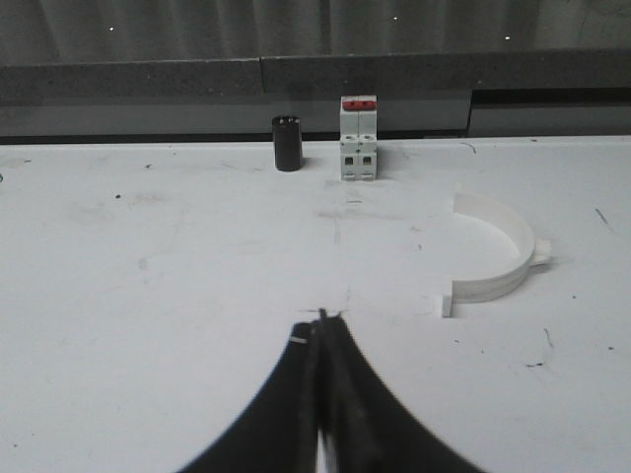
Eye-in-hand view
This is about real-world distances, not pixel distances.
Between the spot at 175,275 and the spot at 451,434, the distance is 23 centimeters.
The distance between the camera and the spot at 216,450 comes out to 7 centimeters.
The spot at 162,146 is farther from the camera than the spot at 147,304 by 22 centimeters.
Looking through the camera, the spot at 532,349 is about 30 centimeters away.
